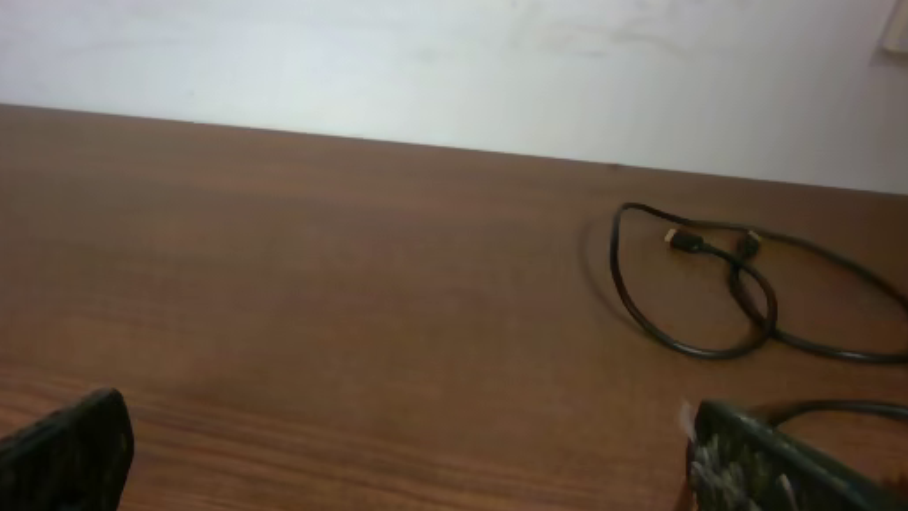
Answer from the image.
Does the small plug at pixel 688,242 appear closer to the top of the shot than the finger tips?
yes
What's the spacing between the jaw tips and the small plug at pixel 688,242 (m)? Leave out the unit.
0.436
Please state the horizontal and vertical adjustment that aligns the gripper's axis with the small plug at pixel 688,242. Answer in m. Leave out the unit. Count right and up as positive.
(0.222, -0.144)
